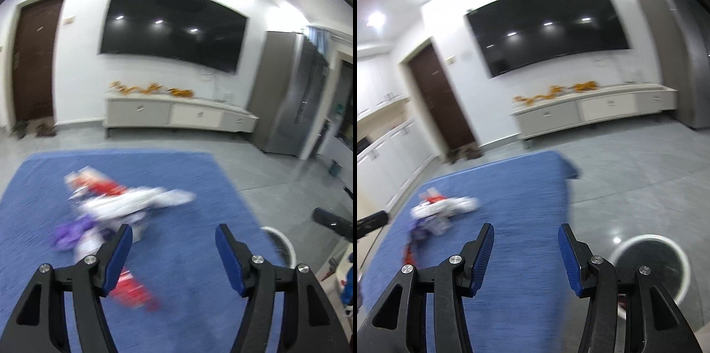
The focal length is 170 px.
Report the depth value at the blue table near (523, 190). Around 37 centimetres
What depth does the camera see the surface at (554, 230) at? Around 26 centimetres
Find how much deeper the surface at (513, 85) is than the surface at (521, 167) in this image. Around 113 centimetres
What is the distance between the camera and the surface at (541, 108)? Around 143 centimetres
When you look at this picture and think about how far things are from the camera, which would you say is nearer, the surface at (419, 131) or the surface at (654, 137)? The surface at (654, 137)
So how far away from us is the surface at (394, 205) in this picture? Around 161 centimetres
